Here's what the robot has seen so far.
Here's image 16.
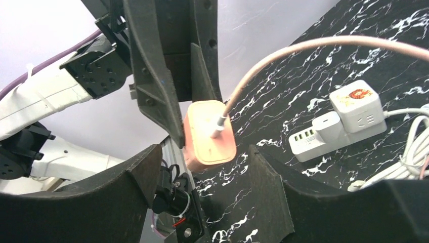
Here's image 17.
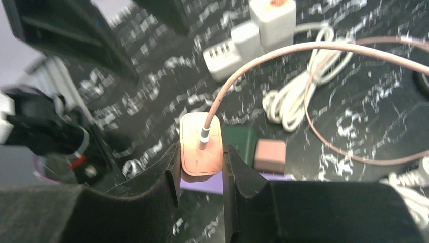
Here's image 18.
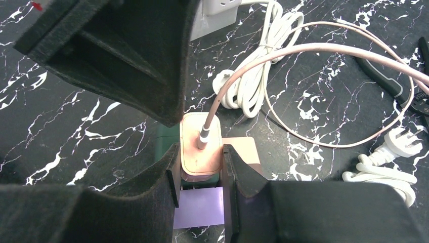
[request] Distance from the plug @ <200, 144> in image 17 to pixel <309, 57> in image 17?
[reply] Roughly 321 mm.
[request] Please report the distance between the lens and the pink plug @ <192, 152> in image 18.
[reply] Roughly 138 mm.
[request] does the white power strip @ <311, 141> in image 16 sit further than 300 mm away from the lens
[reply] Yes.
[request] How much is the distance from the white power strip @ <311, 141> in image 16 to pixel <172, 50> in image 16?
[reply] Roughly 320 mm.
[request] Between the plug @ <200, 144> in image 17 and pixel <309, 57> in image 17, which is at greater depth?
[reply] Pixel <309, 57> in image 17.
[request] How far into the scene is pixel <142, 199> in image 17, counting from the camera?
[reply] Roughly 67 mm.
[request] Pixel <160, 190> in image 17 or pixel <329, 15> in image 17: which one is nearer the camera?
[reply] Pixel <160, 190> in image 17.
